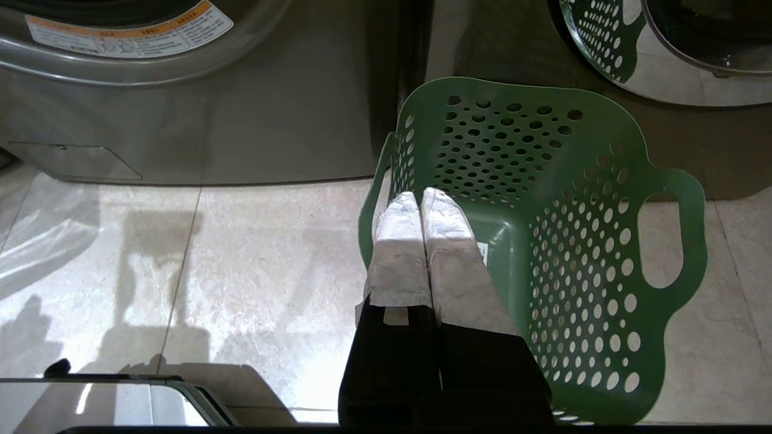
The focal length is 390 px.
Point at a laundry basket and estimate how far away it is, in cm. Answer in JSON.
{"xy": [579, 241], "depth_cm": 54.0}
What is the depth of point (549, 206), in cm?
62.8
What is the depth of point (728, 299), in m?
0.68
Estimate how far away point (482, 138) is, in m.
0.56
